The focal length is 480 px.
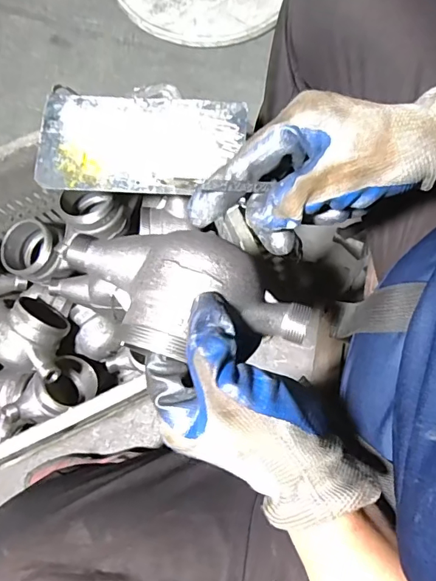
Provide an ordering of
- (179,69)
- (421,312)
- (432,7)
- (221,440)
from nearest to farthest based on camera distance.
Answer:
(221,440)
(421,312)
(432,7)
(179,69)

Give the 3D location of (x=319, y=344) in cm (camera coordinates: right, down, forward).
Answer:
(15.9, 8.4, 73.8)

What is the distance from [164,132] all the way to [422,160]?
1.197ft

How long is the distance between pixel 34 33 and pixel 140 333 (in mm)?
856

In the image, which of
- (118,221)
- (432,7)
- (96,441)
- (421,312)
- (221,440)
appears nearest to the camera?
(221,440)

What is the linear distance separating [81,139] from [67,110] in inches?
1.58

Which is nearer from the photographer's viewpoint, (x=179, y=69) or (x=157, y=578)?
(x=157, y=578)

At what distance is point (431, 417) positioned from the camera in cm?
21.6

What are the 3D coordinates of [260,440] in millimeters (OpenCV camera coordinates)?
(22, 76, 243)

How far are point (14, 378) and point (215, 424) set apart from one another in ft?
1.73

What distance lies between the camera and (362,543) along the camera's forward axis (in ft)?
0.81

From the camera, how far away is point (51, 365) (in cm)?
63.6

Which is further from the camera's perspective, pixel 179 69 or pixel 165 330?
pixel 179 69

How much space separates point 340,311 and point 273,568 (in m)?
0.20

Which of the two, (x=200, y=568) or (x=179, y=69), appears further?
(x=179, y=69)

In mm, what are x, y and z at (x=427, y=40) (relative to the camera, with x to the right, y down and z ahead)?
(169, -201, 372)

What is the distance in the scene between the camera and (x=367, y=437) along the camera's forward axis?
0.31 m

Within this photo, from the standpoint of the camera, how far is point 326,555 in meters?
0.25

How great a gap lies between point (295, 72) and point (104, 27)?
566 millimetres

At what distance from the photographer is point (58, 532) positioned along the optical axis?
316 mm

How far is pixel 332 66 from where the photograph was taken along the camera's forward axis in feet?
1.39

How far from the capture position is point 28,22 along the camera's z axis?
0.91m

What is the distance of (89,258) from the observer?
32.0cm
